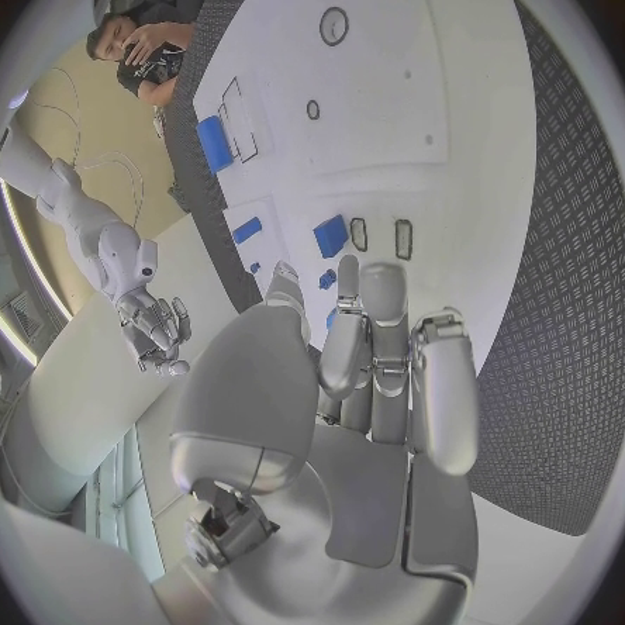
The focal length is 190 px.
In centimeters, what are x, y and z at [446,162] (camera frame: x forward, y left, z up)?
(7.6, -7.3, 6.5)

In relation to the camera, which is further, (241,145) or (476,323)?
(241,145)

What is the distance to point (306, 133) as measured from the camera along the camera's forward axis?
12.5cm

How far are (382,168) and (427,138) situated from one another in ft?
0.111

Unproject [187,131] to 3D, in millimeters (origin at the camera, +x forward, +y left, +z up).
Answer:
(268, 250, 296)

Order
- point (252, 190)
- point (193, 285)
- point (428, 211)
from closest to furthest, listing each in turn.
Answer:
point (428, 211), point (252, 190), point (193, 285)

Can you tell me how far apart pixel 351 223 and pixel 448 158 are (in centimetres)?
8.1

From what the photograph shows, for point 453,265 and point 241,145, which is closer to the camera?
point 453,265

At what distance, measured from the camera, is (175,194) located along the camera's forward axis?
194.0cm

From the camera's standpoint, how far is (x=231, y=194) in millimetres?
269

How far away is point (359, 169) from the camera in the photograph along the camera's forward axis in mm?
116

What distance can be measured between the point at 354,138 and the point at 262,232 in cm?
16.5

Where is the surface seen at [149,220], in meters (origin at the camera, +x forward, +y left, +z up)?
(1.813, 2.106, 0.974)

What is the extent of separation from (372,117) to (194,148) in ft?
1.233

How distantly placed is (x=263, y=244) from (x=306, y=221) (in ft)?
0.299

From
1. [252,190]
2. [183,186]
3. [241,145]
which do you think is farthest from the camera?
[183,186]

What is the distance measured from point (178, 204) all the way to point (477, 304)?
9.794 ft

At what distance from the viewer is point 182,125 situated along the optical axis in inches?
10.72

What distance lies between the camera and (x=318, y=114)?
0.355ft

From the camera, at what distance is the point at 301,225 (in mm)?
193

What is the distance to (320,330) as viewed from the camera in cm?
29.0

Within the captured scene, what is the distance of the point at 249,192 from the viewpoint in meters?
0.229
